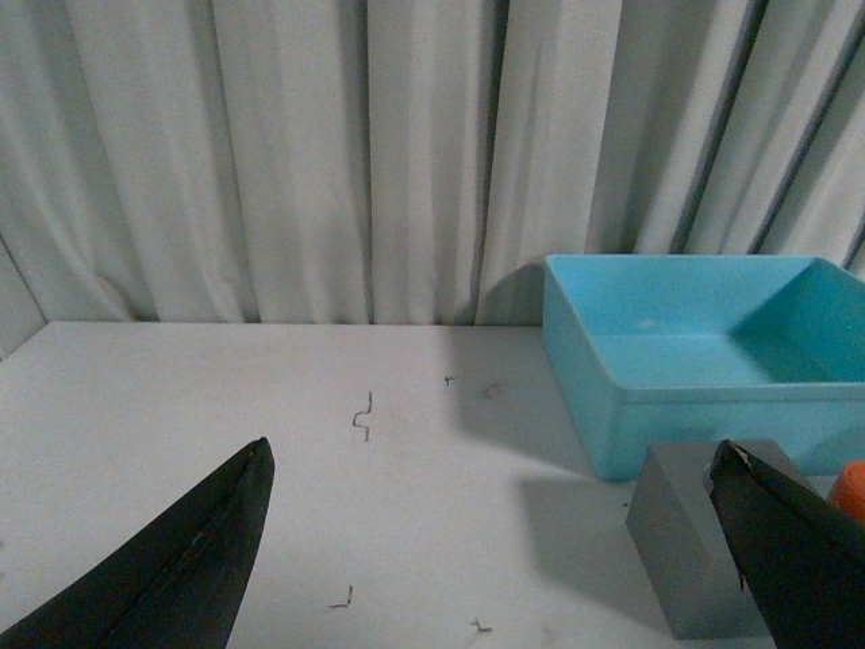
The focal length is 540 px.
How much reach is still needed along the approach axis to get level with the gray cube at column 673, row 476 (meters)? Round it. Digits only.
0.17
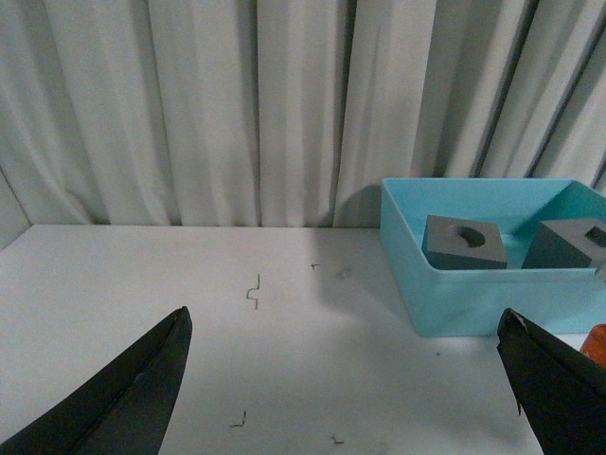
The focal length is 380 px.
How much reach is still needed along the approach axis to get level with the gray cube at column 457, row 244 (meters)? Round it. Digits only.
0.31
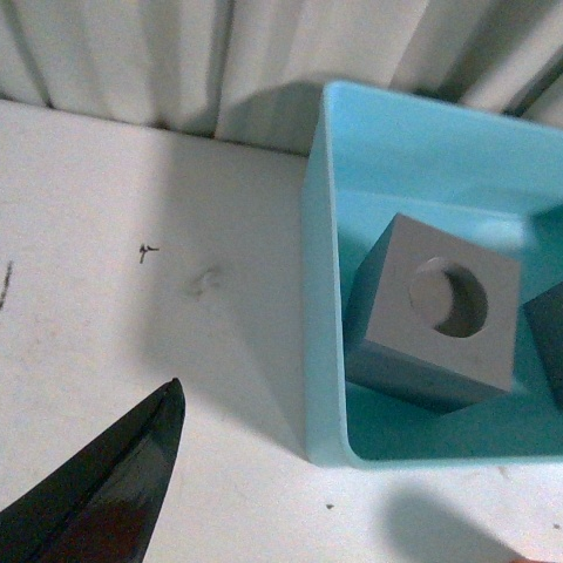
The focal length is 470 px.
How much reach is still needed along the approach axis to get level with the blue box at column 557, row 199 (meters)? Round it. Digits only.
0.33
